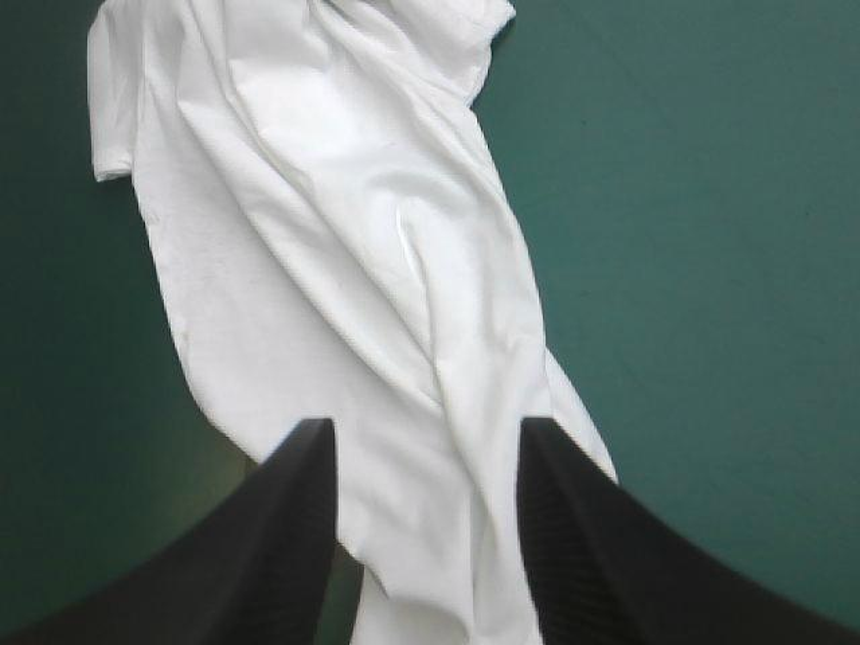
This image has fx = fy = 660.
The T-shirt at (362, 242) is positioned to the gripper's left.
